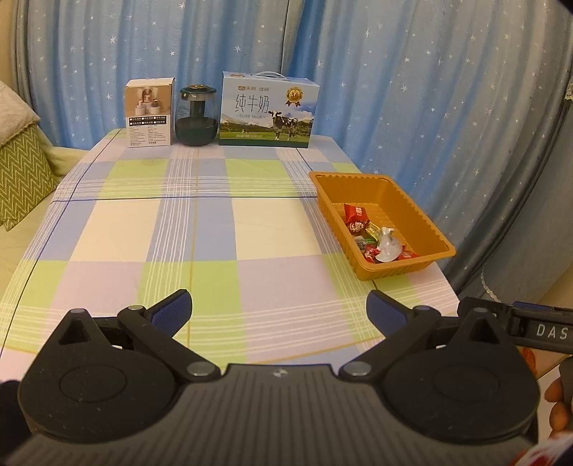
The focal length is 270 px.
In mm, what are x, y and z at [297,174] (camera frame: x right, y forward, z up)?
(45, 661, 132)

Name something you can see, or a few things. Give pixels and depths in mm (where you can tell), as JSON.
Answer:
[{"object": "white carton", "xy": [149, 112], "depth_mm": 616}, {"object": "orange plastic tray", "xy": [399, 214], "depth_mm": 543}, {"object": "cushion", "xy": [18, 179]}, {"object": "dark glass jar", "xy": [196, 114]}, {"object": "table", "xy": [179, 229], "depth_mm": 448}, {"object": "milk box", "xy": [267, 109], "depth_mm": 694}]

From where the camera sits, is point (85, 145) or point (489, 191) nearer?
point (489, 191)

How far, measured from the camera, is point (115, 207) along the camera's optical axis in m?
0.461

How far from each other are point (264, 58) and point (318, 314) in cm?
77.0

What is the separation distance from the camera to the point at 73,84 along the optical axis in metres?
0.851

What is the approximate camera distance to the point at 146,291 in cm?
33.8

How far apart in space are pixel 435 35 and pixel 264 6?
0.599 m

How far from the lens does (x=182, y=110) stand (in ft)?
2.109

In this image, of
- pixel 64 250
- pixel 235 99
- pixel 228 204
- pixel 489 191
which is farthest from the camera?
pixel 489 191

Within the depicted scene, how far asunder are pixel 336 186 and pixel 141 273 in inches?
16.42

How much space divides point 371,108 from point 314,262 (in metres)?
0.717

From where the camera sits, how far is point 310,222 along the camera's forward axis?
0.520m

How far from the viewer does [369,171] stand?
1041 millimetres

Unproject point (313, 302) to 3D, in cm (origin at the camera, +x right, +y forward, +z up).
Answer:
(4.9, 37.6, -10.8)

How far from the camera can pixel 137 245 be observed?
0.401 meters

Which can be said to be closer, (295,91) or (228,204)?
(228,204)

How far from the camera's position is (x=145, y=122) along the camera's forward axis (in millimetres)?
629
